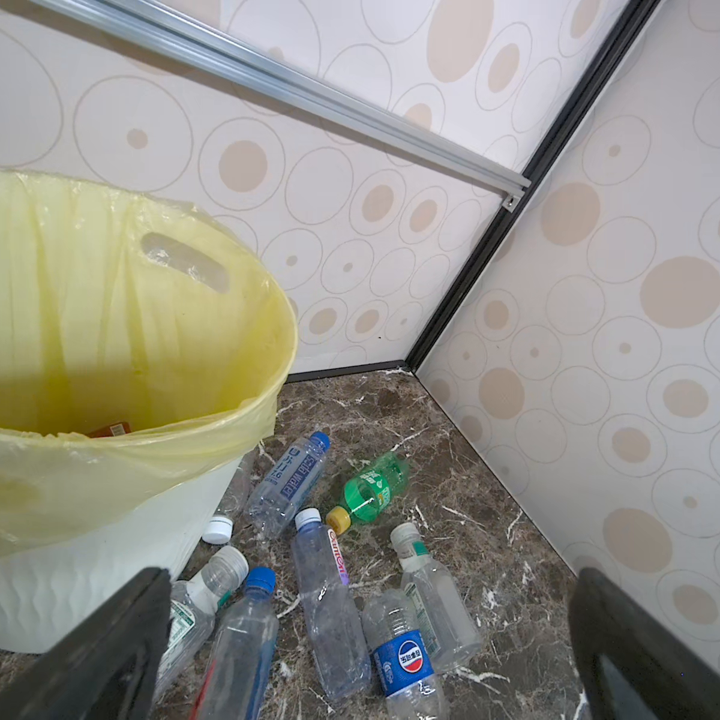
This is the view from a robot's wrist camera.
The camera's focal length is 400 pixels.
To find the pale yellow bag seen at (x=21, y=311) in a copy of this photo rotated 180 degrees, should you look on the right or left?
right
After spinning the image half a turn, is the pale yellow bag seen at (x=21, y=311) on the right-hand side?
yes
